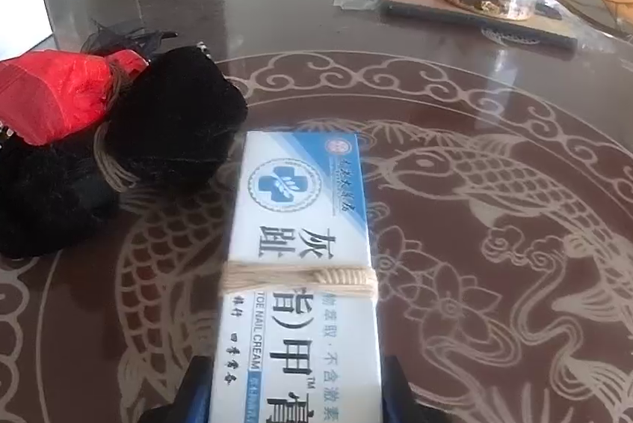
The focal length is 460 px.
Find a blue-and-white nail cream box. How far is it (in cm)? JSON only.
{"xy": [298, 338], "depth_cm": 11.1}
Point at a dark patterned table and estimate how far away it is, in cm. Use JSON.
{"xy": [619, 353], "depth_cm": 13.1}
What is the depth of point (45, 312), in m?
0.15
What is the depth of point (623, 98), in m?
0.24
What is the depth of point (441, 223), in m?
0.17
